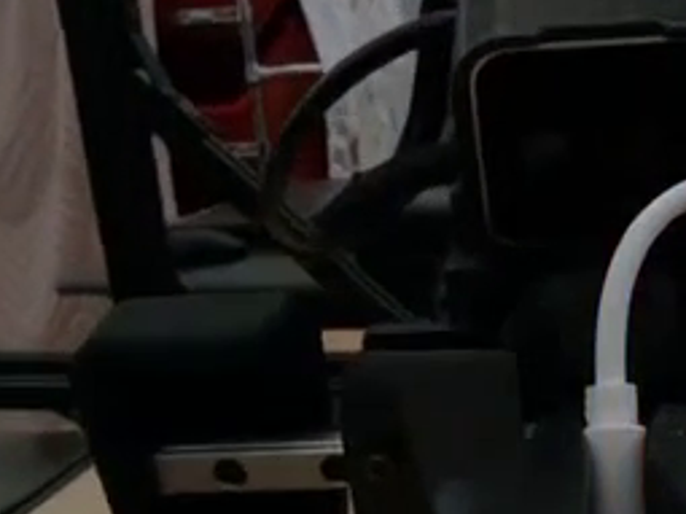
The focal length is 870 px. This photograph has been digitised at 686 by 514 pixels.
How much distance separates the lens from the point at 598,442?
91mm

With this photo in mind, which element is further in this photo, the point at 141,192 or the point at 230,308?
the point at 141,192

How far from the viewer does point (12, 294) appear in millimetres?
2245

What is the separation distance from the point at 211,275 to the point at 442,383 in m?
0.748

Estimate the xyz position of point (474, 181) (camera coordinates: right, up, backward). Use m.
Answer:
(0.024, 0.014, -0.158)

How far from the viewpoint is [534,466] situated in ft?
0.277

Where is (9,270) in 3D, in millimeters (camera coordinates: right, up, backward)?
(-755, -37, -2233)

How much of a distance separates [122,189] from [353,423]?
48.1 centimetres

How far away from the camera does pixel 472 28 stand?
14.5cm

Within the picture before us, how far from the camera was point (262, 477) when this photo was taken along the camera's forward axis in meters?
0.166

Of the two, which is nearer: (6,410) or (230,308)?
(230,308)

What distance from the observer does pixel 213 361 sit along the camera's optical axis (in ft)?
0.517

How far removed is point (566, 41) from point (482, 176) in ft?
0.095

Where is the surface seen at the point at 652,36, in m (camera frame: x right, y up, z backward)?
(0.051, 0.037, -0.139)

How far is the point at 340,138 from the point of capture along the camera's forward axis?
2.163 meters

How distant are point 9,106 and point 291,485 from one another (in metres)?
2.126

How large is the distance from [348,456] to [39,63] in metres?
2.083

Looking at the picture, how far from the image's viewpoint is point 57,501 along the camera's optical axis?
525 millimetres

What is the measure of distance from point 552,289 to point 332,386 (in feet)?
0.153

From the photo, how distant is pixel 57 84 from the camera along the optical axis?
6.791ft
